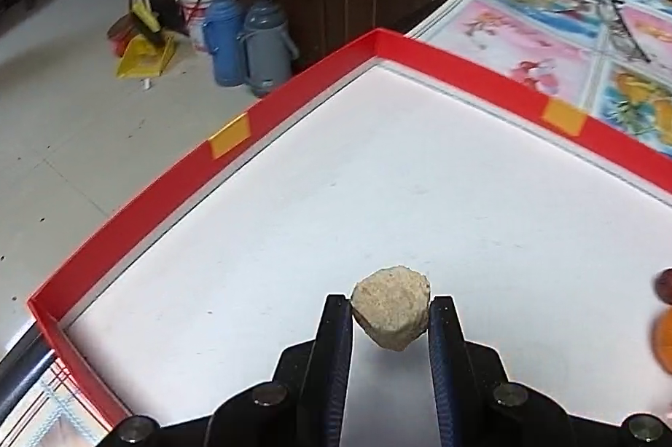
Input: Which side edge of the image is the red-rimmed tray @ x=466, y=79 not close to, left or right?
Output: Left
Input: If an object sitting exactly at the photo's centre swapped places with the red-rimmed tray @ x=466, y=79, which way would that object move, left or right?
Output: Right
